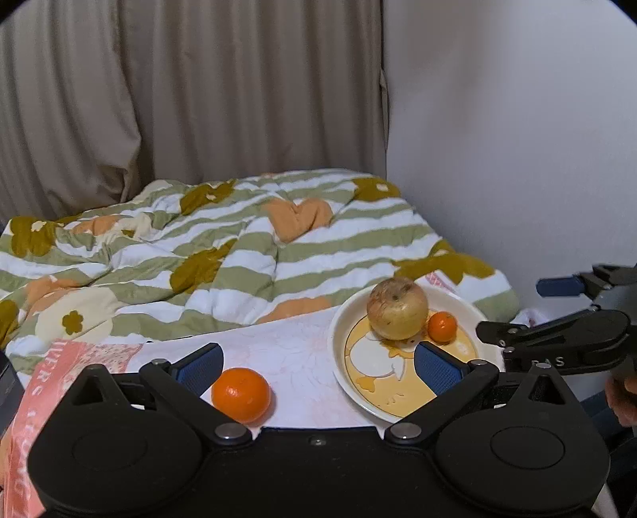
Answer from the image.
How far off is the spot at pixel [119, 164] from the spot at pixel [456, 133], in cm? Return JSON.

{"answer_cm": 127.6}

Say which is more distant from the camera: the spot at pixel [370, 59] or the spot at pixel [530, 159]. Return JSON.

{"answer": "spot at pixel [370, 59]"}

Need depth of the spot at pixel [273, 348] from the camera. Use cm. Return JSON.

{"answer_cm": 34.5}

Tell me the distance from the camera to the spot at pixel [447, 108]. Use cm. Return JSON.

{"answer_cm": 82.0}

